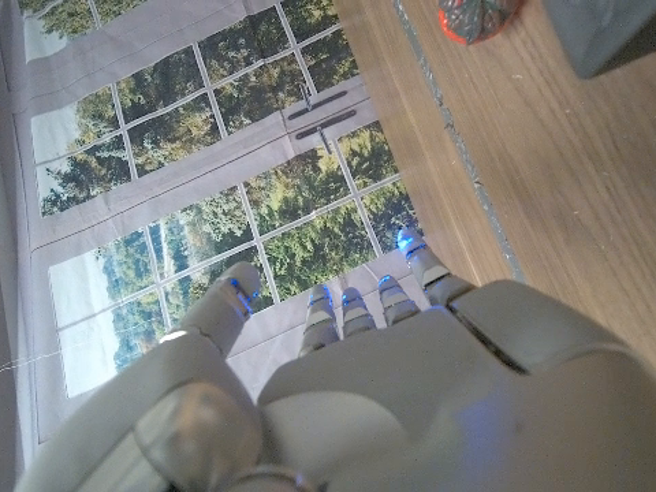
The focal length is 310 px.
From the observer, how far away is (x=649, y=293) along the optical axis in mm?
133

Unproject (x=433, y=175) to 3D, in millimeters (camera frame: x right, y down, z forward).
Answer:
(134, -80, 376)

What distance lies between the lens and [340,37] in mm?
631

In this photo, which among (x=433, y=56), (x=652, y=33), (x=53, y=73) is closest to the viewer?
(x=652, y=33)

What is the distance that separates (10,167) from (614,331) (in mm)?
990

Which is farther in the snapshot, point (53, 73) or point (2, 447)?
point (53, 73)

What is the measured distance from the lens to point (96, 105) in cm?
69.7

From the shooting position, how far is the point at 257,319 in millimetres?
534

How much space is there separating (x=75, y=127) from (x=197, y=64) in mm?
283

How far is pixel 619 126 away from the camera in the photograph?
0.405 feet

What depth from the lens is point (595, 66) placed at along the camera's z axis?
73 millimetres

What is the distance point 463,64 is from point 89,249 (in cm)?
68.7

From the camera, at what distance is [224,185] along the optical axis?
603 millimetres

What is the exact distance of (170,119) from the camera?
658mm

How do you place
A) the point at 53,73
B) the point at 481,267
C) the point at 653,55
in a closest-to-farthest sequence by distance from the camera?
the point at 653,55
the point at 481,267
the point at 53,73

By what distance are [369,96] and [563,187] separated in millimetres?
477

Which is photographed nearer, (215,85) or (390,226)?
(390,226)

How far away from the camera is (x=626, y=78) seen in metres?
0.115

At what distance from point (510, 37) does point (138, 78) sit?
29.94 inches

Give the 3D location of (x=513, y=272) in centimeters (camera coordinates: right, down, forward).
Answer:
(16.2, 2.2, 25.5)

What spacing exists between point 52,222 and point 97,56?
1.164 feet

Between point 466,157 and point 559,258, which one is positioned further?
point 466,157

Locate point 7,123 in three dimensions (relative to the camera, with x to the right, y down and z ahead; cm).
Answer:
(-68.6, -24.1, 72.0)
